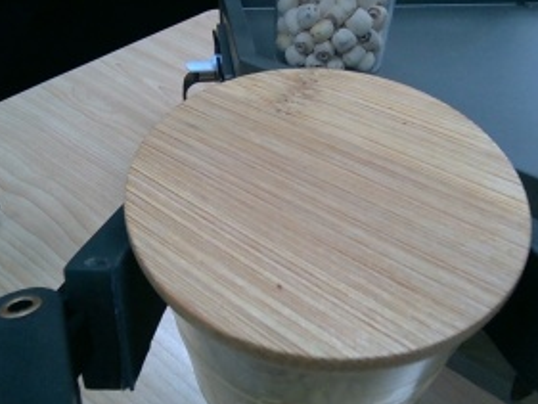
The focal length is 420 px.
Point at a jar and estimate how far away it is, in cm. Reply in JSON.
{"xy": [320, 249], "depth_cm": 5.2}
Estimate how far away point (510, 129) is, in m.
0.20
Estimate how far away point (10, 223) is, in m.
0.31
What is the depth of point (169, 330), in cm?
25.6
